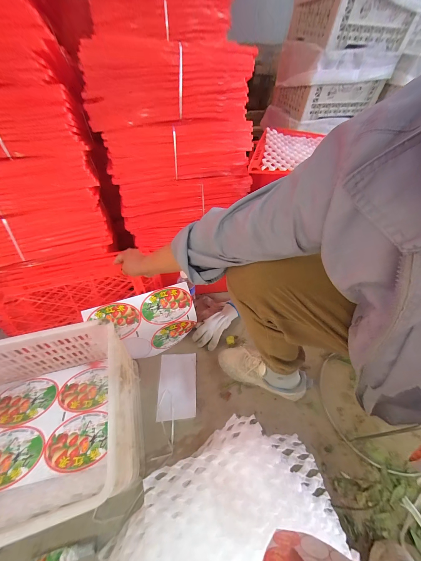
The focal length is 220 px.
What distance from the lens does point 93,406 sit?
0.579 meters

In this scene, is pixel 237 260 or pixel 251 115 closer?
pixel 237 260

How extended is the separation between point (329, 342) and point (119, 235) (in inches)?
38.77

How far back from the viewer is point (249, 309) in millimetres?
384

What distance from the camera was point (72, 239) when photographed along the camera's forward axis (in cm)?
67.2

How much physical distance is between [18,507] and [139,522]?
25.2 cm

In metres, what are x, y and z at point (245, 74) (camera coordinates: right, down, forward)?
(0.096, -0.564, 0.593)

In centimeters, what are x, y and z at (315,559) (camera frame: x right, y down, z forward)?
(14.5, 38.4, 29.9)

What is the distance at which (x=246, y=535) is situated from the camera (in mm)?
392

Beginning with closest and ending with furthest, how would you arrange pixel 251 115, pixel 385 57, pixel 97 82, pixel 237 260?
pixel 237 260 < pixel 97 82 < pixel 385 57 < pixel 251 115

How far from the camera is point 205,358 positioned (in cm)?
76.6

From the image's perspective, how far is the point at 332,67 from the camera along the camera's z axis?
36.47 inches

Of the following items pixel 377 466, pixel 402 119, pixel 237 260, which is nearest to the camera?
pixel 402 119

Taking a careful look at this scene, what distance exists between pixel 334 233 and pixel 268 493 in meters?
0.514

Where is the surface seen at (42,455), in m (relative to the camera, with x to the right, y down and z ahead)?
(-0.395, 0.411, 0.509)

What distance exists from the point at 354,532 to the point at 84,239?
105.1 centimetres

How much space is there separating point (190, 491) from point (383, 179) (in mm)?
612

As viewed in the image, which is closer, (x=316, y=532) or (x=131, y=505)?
(x=316, y=532)

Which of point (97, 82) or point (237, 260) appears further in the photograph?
point (97, 82)

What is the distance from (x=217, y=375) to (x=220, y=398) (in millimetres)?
70

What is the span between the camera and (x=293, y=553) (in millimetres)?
278

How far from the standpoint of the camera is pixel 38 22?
429 mm

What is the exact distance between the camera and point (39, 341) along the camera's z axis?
1.712ft
